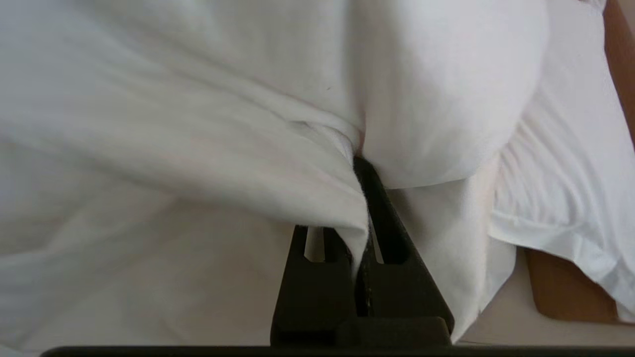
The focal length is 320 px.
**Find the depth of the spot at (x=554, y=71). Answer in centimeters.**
59.9cm

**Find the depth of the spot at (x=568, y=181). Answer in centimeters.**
51.4cm

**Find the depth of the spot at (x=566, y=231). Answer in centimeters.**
53.9cm

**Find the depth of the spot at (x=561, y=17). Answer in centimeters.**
66.2cm

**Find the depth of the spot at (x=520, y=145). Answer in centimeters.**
52.7cm

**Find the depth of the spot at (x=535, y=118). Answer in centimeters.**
55.2cm

